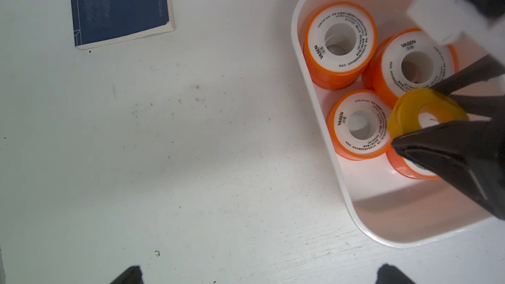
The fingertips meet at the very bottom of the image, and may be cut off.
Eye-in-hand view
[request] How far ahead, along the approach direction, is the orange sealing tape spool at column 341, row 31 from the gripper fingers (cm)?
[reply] Approximately 20.2 cm.
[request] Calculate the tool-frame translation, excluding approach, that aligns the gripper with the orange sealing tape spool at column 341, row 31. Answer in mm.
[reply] Move the gripper 77 mm to the right and 77 mm up.
